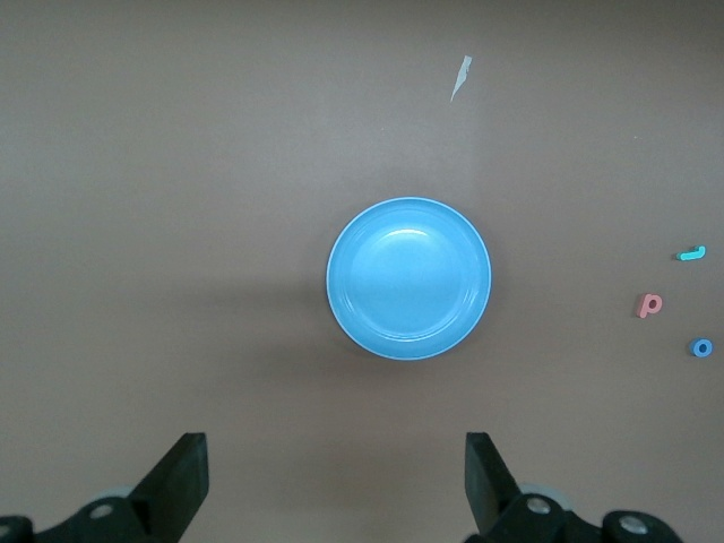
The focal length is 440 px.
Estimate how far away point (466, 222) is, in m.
0.515
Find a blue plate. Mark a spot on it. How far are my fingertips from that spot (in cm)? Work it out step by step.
Where the fingertips would meet: at (338, 442), depth ~ 16.4 cm
Blue plate: at (408, 268), depth ~ 53.9 cm
Forward = object depth - fingertip depth = 53.9 - 16.4 = 37.5 cm
Right of the fingertips ~ 6.3 cm
Down from the fingertips ~ -7.2 cm
Total distance = sqrt(forward**2 + right**2 + down**2) = sqrt(37.5**2 + 6.3**2 + (-7.2)**2) = 38.7 cm
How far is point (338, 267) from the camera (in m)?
0.526
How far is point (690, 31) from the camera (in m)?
0.517
